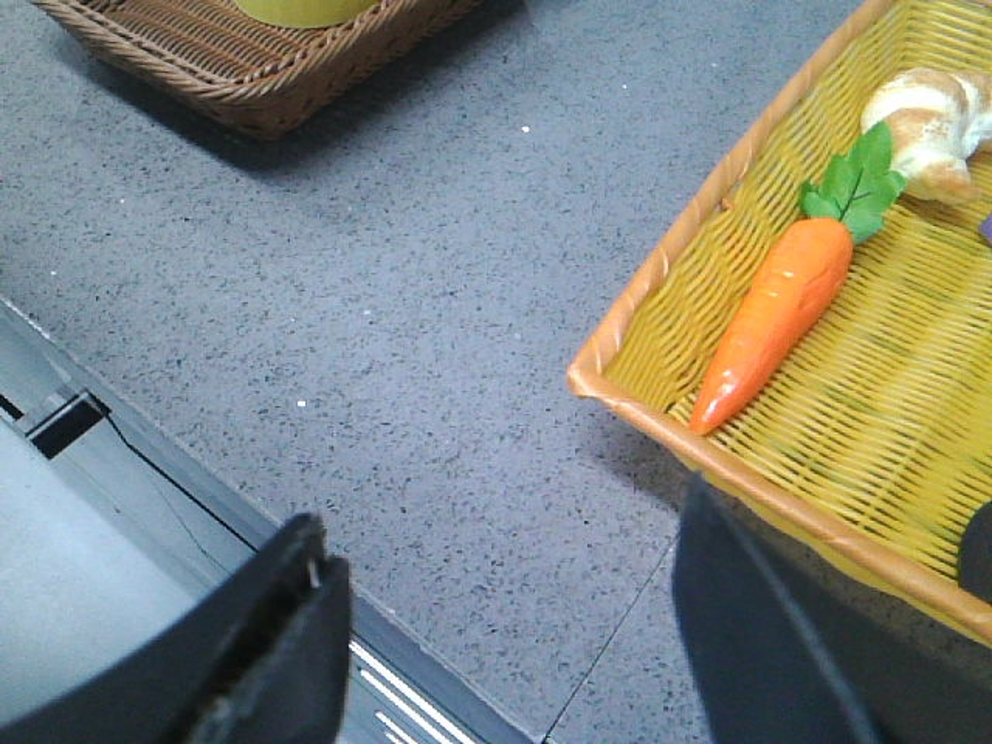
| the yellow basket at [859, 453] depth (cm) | 35.2 |
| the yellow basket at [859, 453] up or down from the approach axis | down |
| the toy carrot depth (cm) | 36.9 |
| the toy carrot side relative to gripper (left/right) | right |
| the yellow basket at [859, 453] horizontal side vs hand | right |
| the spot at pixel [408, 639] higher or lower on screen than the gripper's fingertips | lower |
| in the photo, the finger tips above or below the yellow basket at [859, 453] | below |
